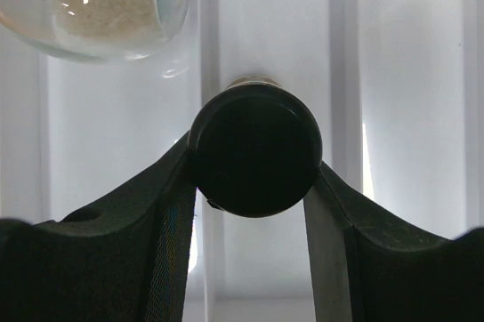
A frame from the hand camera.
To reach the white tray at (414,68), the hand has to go right.
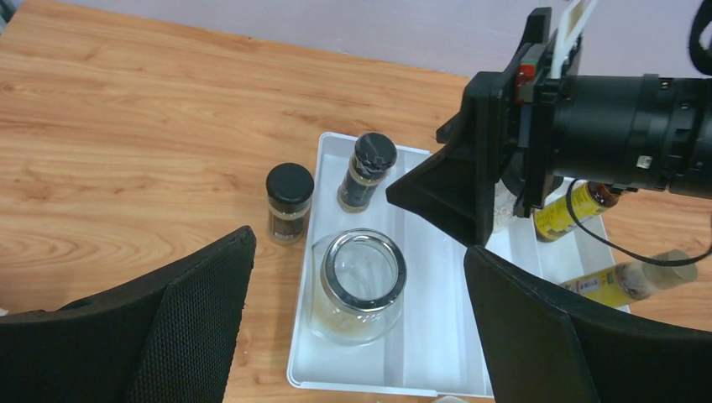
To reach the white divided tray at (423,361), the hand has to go right.
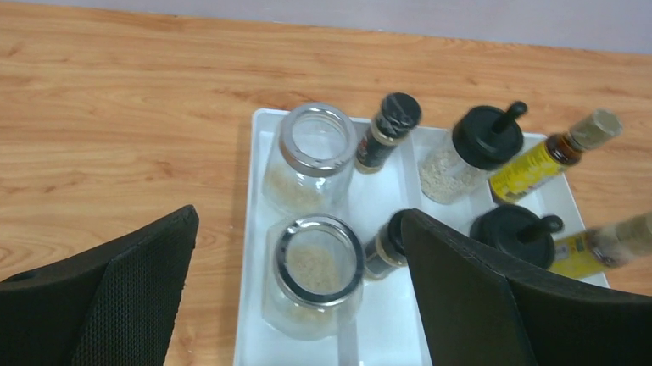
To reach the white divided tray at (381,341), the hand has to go right.
